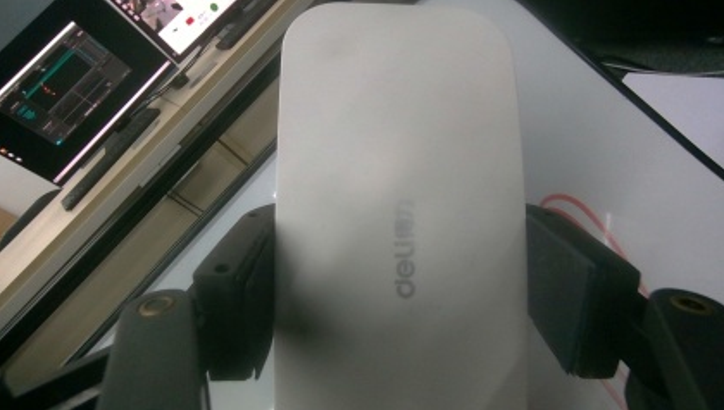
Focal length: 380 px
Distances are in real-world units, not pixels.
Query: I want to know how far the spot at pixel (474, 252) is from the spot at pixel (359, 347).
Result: Estimated: 3.4 cm.
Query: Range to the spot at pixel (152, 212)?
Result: Close to 123.3 cm.
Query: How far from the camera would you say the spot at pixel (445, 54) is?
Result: It's 9.3 cm away.
